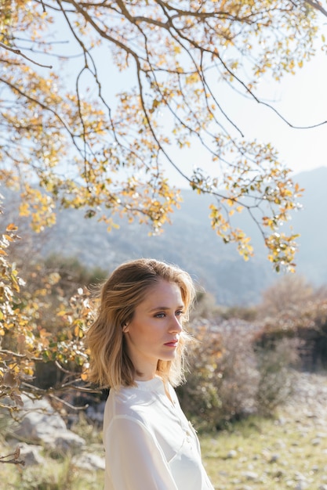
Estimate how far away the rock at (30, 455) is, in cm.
508.2
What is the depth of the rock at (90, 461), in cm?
548.4
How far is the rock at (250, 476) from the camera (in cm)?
577.3
